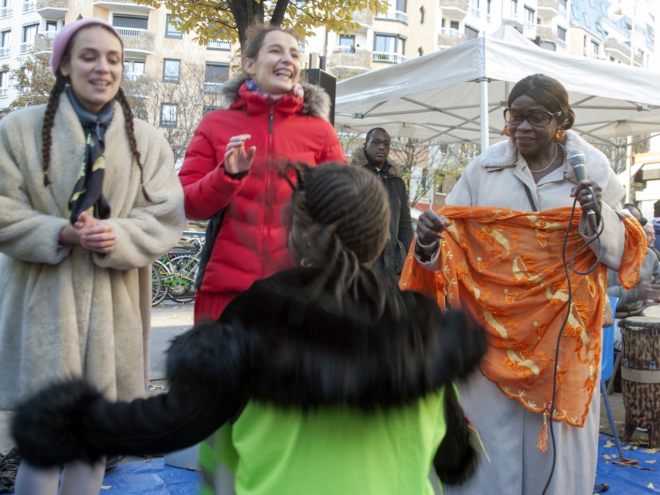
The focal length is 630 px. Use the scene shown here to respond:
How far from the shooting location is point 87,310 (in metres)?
2.19

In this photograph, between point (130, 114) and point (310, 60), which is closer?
point (130, 114)

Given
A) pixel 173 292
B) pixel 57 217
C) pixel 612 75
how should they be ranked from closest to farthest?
pixel 57 217, pixel 612 75, pixel 173 292

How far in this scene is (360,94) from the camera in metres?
7.73

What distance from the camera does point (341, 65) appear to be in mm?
42555

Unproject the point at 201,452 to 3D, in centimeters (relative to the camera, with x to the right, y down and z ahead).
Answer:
(-27, 43, 132)

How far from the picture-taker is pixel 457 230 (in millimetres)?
2931

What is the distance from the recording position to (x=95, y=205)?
225 cm

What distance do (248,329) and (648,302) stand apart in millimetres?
5459

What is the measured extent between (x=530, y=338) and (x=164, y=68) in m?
39.4

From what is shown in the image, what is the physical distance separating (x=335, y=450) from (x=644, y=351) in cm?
389

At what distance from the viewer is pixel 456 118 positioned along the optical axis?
9.96 m

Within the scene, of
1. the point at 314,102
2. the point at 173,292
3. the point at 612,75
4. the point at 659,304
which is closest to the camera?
the point at 314,102

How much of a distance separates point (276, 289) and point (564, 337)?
6.26 ft

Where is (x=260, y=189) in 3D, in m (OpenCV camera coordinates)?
(-0.23, -0.20, 2.10)

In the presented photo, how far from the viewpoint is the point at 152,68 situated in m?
38.2

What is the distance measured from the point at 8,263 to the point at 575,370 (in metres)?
2.27

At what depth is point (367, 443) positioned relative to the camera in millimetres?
1239

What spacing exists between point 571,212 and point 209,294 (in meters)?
1.58

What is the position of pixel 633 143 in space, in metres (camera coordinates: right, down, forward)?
(5.03, -1.72, 10.28)

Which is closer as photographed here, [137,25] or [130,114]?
[130,114]

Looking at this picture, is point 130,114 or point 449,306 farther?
point 449,306

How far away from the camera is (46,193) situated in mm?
2186
